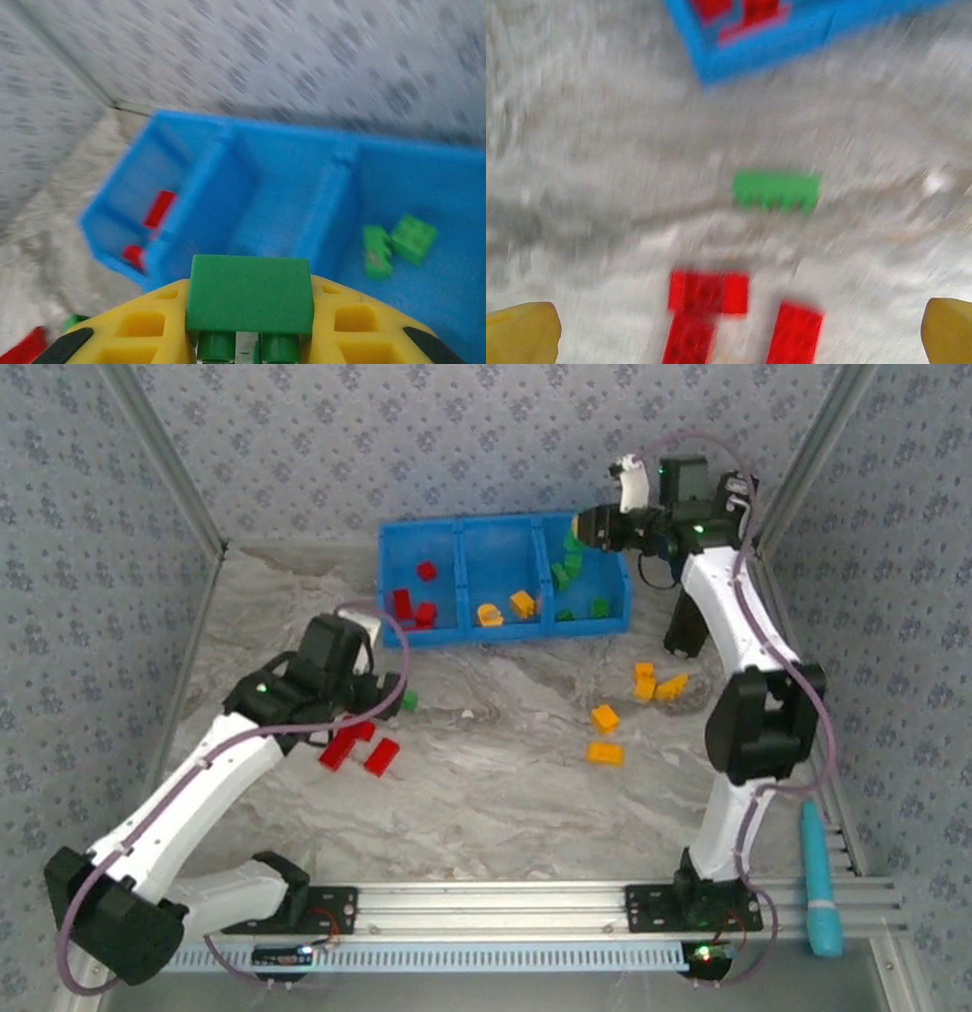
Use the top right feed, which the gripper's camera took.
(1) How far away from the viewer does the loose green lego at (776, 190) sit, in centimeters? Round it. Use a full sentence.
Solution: Relative to the camera, the loose green lego at (776, 190) sits at a depth of 27 cm.
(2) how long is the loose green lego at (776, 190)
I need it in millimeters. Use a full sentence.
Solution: The maximum extent of the loose green lego at (776, 190) is roughly 64 mm.
